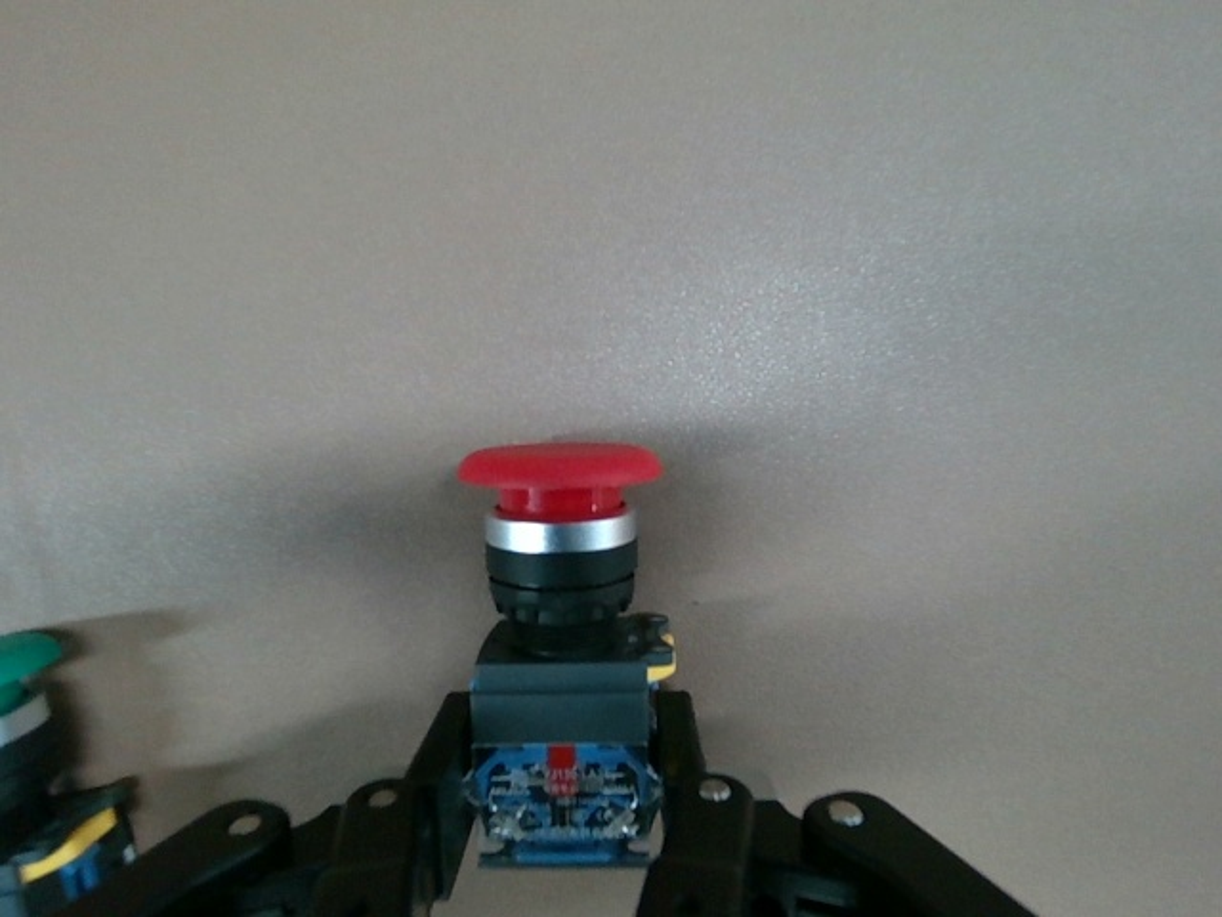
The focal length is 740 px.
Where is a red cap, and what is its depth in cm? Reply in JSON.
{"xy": [560, 469], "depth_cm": 13.7}
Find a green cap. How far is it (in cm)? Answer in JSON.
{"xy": [23, 669], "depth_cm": 15.5}
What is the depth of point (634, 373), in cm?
16.4
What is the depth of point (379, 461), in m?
0.166
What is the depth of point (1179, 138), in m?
0.159
